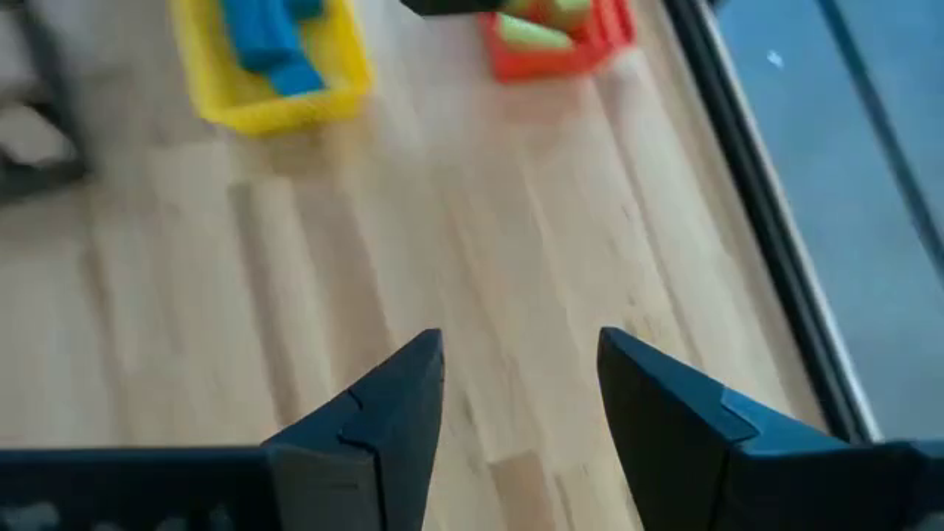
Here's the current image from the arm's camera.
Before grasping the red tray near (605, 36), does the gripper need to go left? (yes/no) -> No
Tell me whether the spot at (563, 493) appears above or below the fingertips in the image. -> Below
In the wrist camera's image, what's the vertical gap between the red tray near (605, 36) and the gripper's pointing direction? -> Up by 9.5 centimeters
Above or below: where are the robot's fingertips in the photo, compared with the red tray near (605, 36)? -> Below
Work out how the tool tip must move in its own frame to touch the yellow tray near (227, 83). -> Left by 20.2 centimeters, then up by 5.9 centimeters, then forward by 28.5 centimeters
